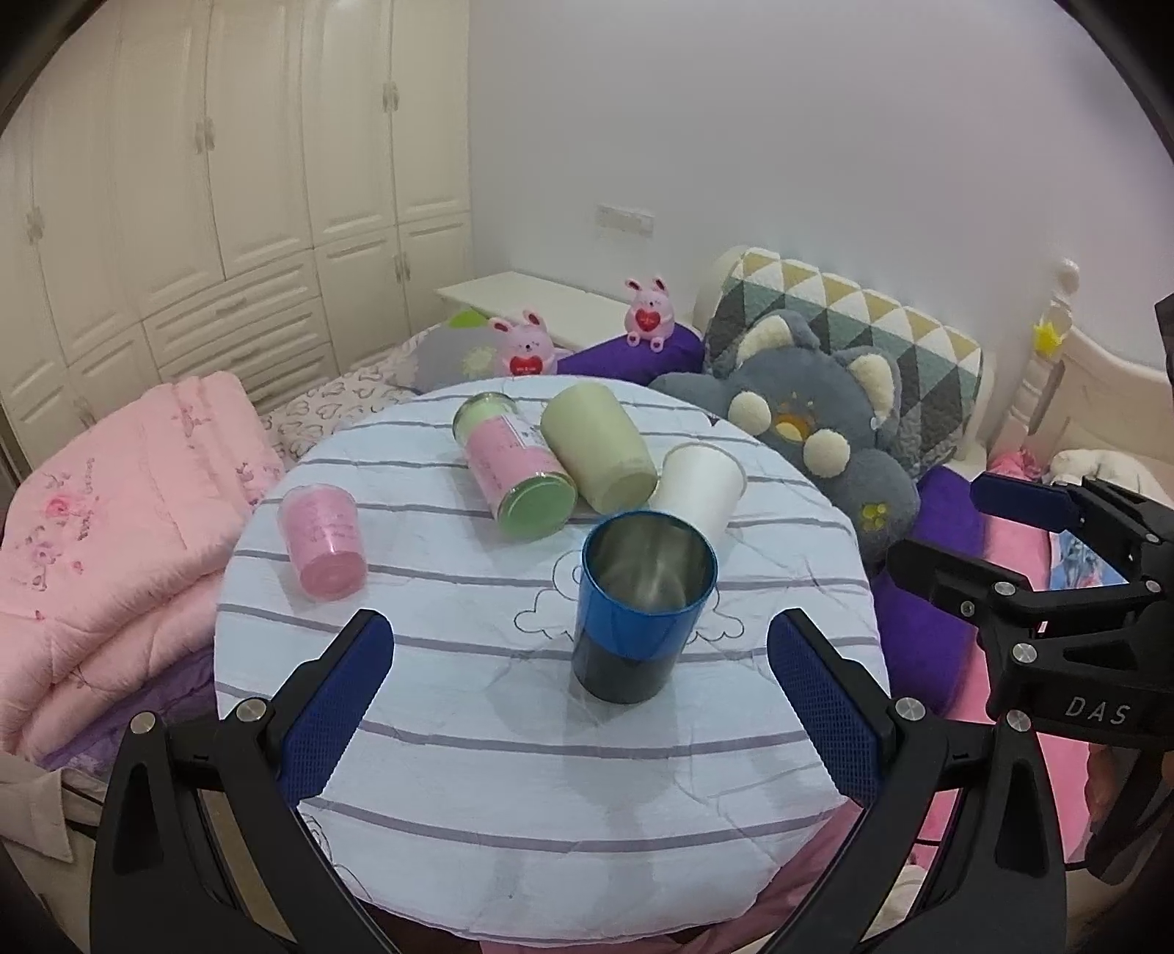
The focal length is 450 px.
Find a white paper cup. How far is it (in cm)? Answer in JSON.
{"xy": [703, 478], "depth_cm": 32.9}
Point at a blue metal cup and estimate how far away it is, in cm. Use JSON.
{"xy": [650, 571], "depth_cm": 23.3}
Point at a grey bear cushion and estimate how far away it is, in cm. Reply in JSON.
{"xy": [821, 409], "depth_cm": 77.9}
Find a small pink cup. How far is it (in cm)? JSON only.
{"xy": [315, 514], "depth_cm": 29.1}
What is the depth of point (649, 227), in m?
1.285
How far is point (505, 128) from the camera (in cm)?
143.0
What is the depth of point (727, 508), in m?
0.331
